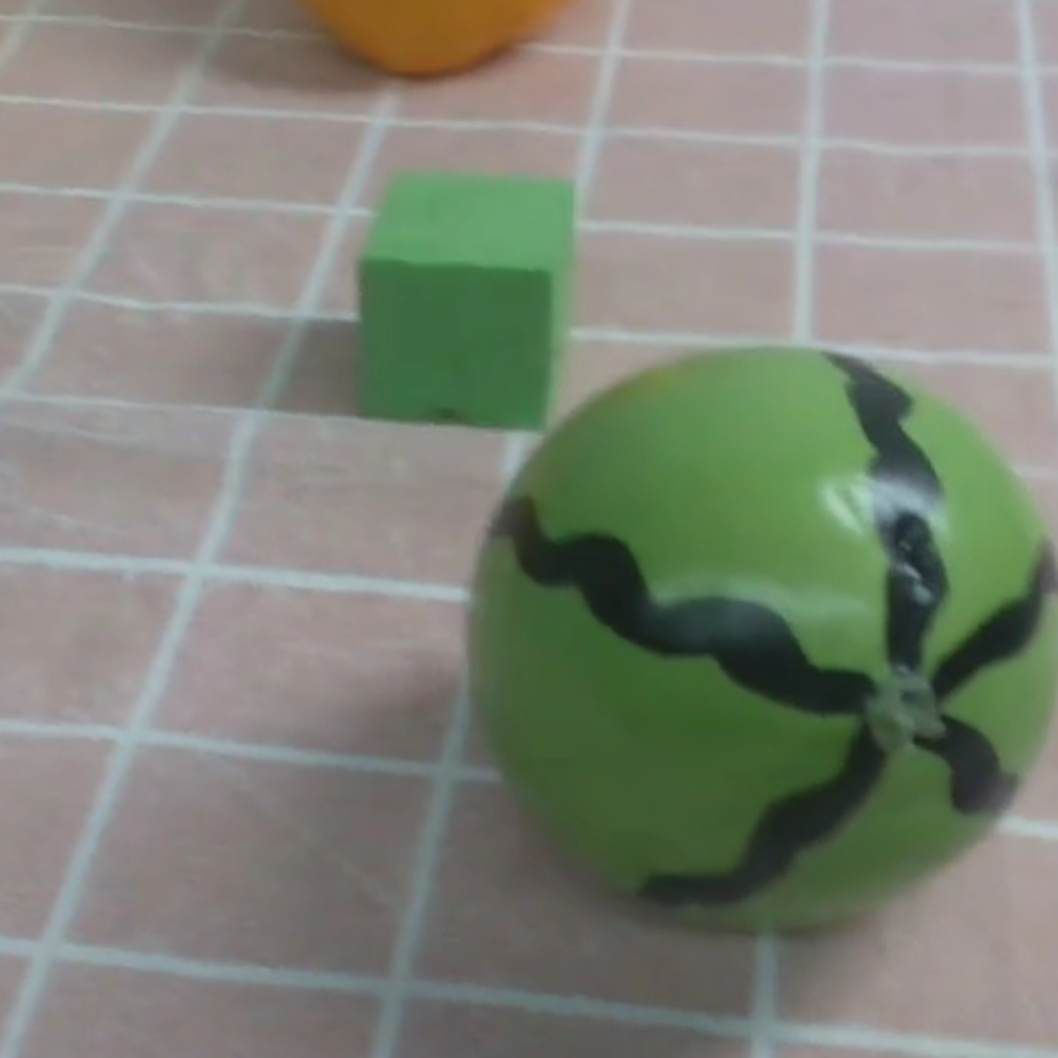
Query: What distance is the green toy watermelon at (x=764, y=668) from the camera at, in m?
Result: Its depth is about 0.23 m.
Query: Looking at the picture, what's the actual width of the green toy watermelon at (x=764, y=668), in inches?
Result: Maybe 3 in.
